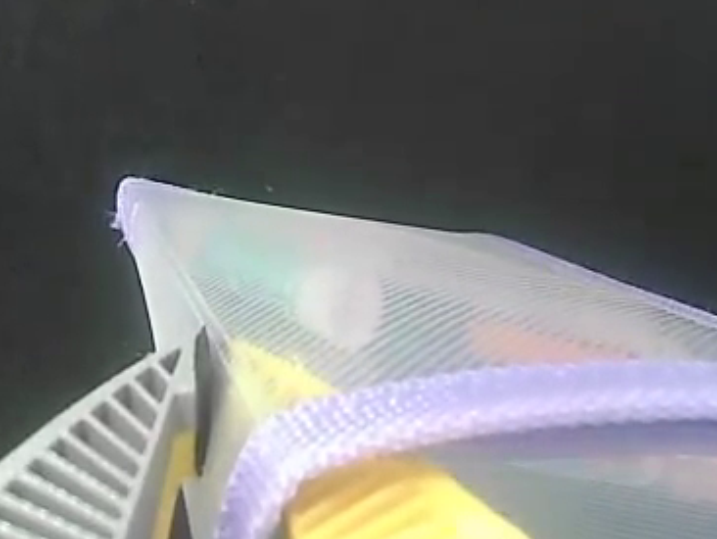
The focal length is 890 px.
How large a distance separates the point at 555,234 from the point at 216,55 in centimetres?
13.2

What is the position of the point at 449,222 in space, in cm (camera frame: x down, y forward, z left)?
(-1.6, 30.7, -3.1)

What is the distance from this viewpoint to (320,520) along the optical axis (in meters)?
0.097

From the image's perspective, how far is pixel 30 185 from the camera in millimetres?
278

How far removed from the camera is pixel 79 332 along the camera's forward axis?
279 millimetres

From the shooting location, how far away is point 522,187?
314 millimetres

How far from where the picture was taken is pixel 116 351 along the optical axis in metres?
0.281

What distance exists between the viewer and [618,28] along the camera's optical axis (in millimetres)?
326

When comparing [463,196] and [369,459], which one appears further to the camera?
[463,196]

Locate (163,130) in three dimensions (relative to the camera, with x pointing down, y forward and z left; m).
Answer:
(-0.046, 0.288, 0.064)

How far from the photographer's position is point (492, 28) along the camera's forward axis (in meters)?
0.316

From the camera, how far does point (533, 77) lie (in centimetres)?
31.8

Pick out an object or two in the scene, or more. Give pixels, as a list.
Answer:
- pouch (525,349)

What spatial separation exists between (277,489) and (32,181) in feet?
0.689

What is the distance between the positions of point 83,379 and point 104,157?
71 millimetres

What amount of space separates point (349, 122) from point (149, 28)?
0.074 m

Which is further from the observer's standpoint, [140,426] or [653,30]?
[653,30]
